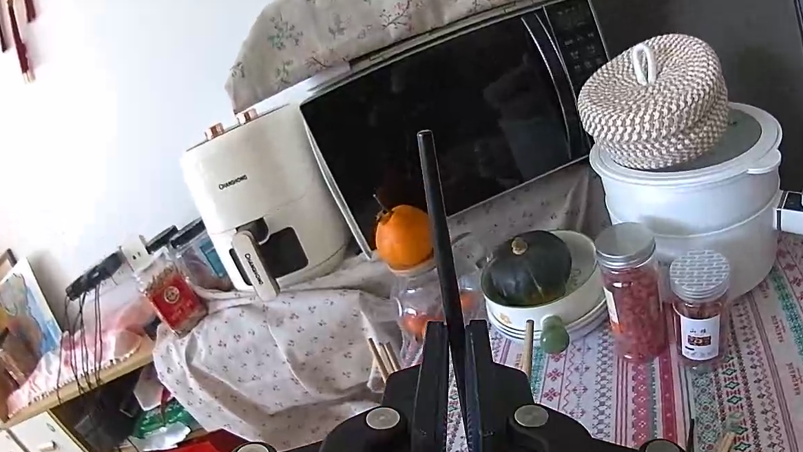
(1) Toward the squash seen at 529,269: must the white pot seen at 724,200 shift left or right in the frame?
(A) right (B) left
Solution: B
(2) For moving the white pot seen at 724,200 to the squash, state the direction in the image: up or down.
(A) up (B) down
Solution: B
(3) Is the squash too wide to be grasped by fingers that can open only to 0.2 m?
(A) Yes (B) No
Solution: B
